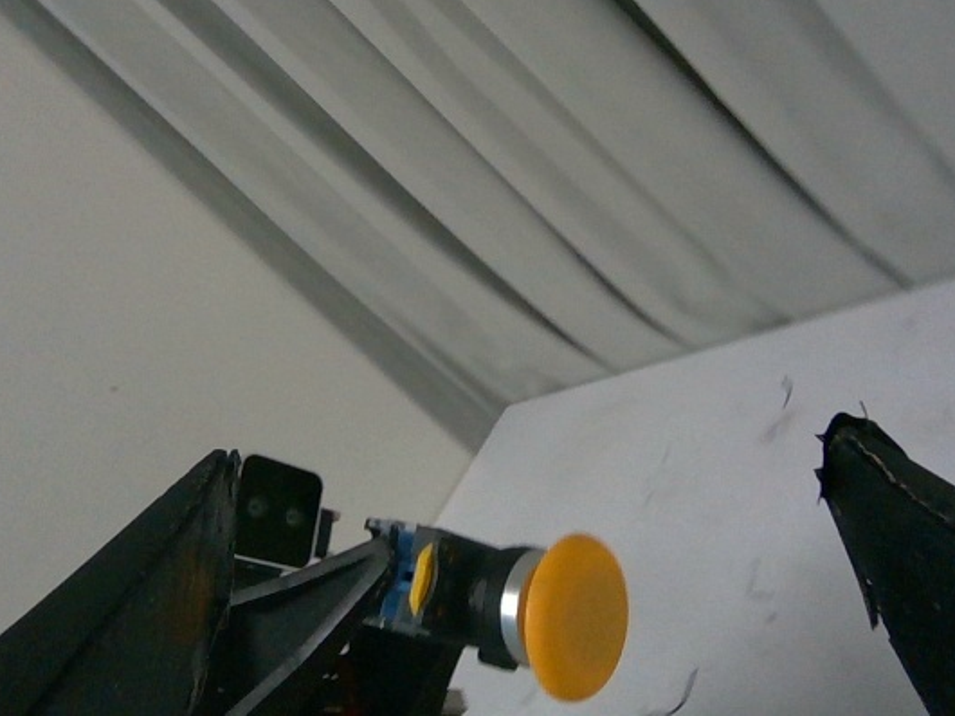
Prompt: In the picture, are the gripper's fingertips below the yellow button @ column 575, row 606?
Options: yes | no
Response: no

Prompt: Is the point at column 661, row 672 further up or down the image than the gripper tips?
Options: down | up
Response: down

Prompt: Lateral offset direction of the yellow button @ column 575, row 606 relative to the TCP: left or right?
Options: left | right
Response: right

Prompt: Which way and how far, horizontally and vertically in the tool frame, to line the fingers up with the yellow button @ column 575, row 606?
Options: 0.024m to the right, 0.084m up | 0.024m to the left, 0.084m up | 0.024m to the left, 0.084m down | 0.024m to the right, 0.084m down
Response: 0.024m to the right, 0.084m down

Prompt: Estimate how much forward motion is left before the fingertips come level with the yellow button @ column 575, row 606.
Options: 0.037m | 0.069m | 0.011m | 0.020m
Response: 0.037m

